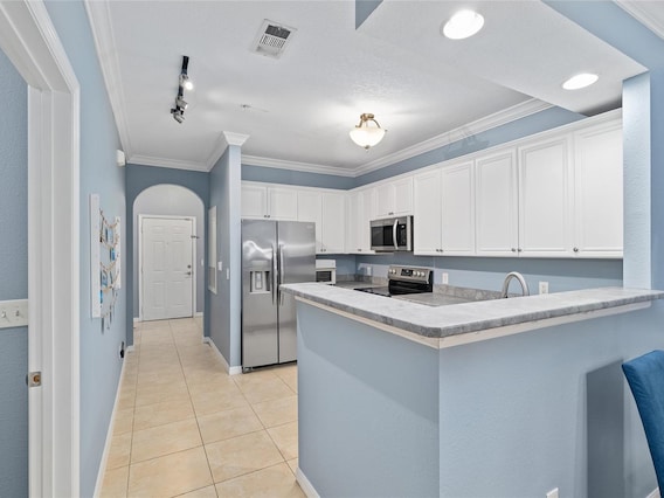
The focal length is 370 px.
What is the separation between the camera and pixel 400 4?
1.40 m

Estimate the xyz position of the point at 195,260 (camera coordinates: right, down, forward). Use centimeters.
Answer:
(-280, 23, 757)

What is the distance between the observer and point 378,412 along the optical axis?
1452mm

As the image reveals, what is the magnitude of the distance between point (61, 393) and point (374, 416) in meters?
1.22

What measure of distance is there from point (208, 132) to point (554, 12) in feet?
10.9

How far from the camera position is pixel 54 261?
139 centimetres

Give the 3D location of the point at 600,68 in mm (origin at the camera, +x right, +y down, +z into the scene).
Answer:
(1392, -936, 1876)

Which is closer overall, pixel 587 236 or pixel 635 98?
pixel 635 98

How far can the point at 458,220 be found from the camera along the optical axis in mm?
3461

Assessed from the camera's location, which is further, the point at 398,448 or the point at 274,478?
the point at 274,478

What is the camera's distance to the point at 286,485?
2.19 m

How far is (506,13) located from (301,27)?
3.57 feet

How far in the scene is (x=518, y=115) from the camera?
318 centimetres

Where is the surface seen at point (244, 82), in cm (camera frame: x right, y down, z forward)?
(-65, -124, 272)

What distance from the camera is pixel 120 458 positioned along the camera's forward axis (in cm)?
250

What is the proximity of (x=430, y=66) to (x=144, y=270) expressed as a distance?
6.53 metres

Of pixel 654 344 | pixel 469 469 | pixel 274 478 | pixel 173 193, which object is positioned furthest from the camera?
pixel 173 193

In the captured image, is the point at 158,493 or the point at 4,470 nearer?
the point at 4,470

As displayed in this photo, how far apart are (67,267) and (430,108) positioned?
290 cm

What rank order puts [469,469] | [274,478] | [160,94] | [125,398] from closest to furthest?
[469,469] < [274,478] < [160,94] < [125,398]

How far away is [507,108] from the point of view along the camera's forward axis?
3169 millimetres

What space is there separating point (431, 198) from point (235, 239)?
2.19 m

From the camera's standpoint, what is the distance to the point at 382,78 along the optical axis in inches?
104
